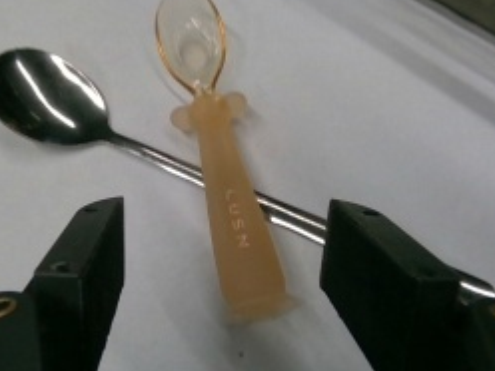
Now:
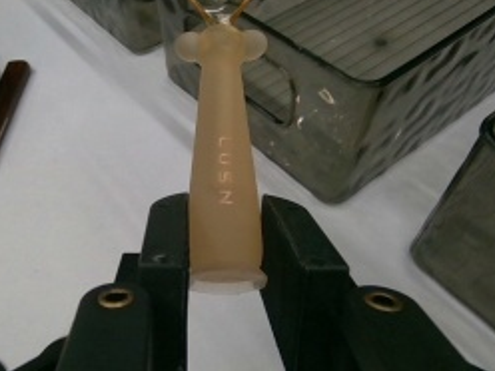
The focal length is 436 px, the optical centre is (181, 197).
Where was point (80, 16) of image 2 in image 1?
out of view
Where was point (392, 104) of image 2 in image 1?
out of view
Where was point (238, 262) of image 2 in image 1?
moved
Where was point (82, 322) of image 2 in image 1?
on the gripper
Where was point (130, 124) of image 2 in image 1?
out of view
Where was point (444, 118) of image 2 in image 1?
out of view
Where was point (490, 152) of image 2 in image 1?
out of view
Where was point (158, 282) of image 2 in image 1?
on the gripper
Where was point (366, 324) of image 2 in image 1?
on the gripper
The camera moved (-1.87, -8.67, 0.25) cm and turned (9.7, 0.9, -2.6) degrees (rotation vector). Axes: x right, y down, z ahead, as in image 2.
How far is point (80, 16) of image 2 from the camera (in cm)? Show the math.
In image 1: out of view, so can't triangulate
Depth by eye ≈ 35.7 cm
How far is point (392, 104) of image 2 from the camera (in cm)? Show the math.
In image 1: out of view, so can't triangulate
Depth by eye ≈ 17.4 cm
